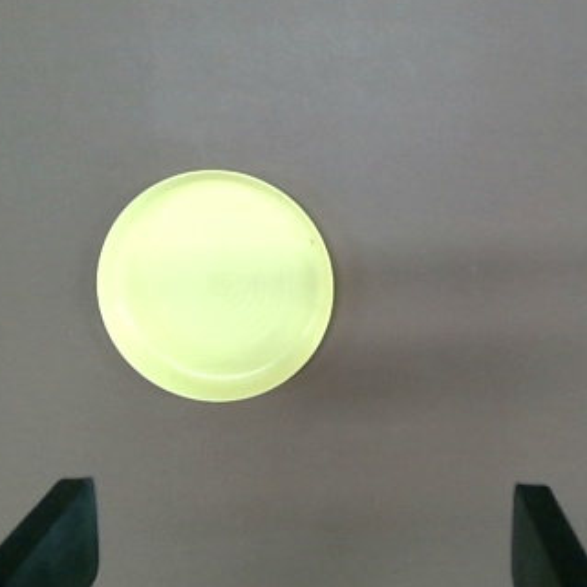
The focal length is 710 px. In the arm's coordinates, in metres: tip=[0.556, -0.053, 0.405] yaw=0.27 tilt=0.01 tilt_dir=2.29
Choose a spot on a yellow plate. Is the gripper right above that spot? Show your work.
Yellow plate: at (216, 282)
Spot straight below the gripper: (340, 258)
Error right in the picture ≈ -0.099 m
Error up in the picture ≈ -0.017 m
Picture right, in the arm's axes = (cos(yaw), sin(yaw)) = (cos(0.27), sin(0.27)) = (0.964, 0.267)
Picture up, in the arm's axes = (-sin(yaw), cos(yaw)) = (-0.267, 0.964)
Move = error right × picture right + error up × picture up = -0.099 × (0.964, 0.267) + (-0.017) × (-0.267, 0.964) = (-0.091, -0.043) m
New position = tip + move = (0.556, -0.053) + (-0.091, -0.043) = (0.465, -0.096) m
Distance to move = √((-0.091)² + (-0.043)²) = 0.101 m
Lined up (within 0.02 m)? 0.101 ≥ 0.02, so no
